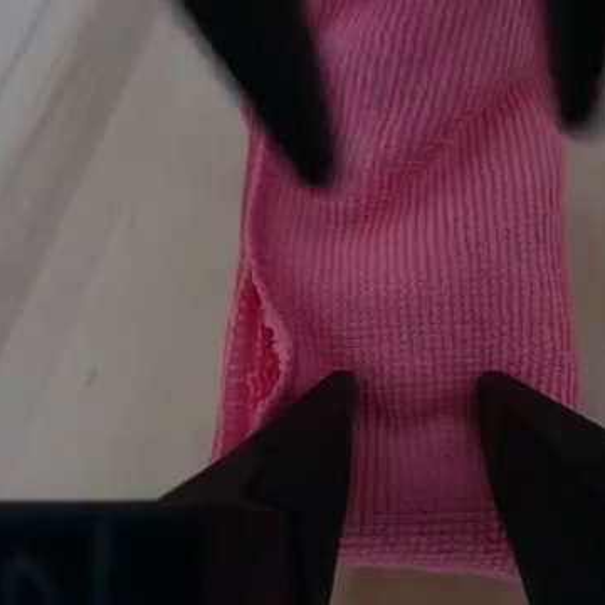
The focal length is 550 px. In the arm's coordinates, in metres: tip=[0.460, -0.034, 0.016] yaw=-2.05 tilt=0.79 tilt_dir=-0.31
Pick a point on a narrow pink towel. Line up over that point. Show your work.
Narrow pink towel: pixel (415, 286)
Where the gripper would land: (430, 409)
Offset right in the image ≈ -0.001 m
Offset up in the image ≈ 0.025 m
Image right, in the arm's axes = (cos(yaw), sin(yaw)) = (cos(-2.05), sin(-2.05)) = (-0.461, -0.887)
Image up, in the arm's axes = (-sin(yaw), cos(yaw)) = (0.887, -0.461)
Move = offset right · image right + offset up · image up = -0.001 · (-0.461, -0.887) + 0.025 · (0.887, -0.461) = (0.023, -0.011) m
New position = tip + move = (0.460, -0.034) + (0.023, -0.011) = (0.483, -0.045) m
Distance to move = √(0.023² + (-0.011)²) = 0.025 m
Lined up before moving (within 0.02 m)? 0.025 ≥ 0.02, so no
